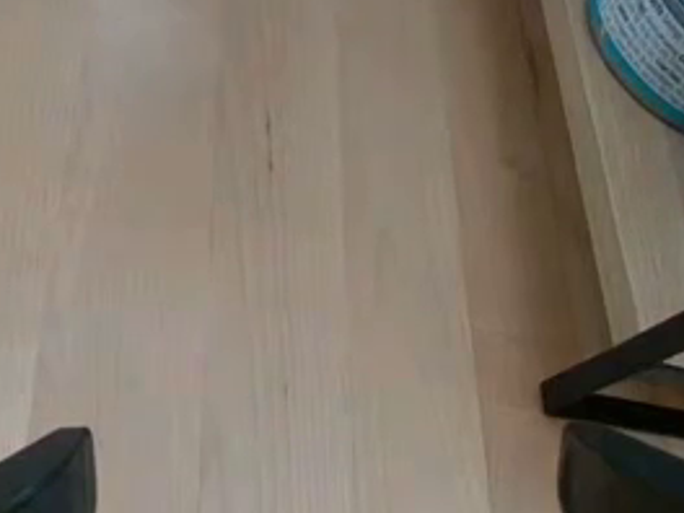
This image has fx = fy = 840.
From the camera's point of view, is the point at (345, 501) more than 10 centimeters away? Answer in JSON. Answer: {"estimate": true}
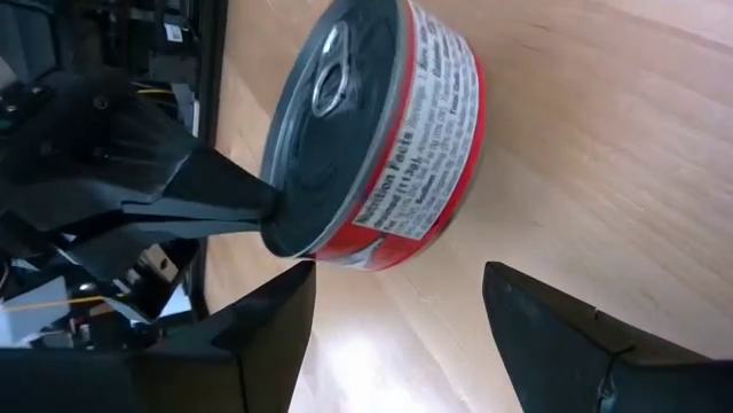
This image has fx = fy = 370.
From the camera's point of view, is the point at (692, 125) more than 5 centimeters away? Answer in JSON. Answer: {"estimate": true}
